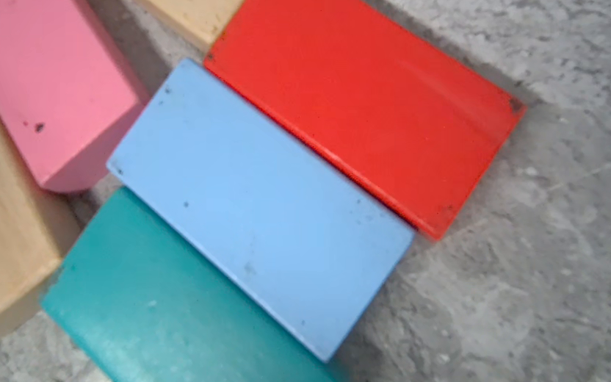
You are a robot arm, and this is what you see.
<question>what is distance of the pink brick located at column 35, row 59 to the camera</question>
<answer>11.1 centimeters</answer>
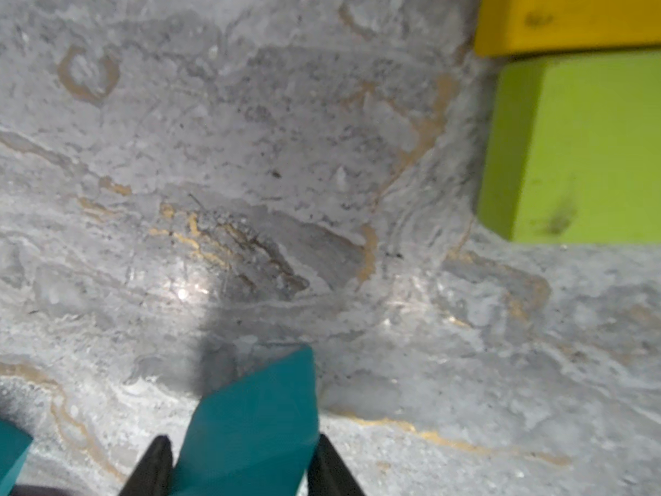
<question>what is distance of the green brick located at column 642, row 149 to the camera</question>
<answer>8.0 centimeters</answer>
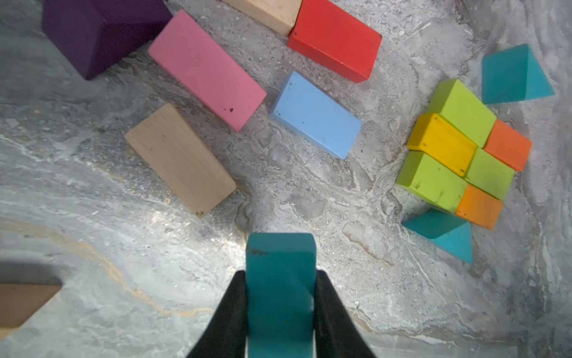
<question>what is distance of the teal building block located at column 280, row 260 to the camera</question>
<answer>8.6 centimeters</answer>
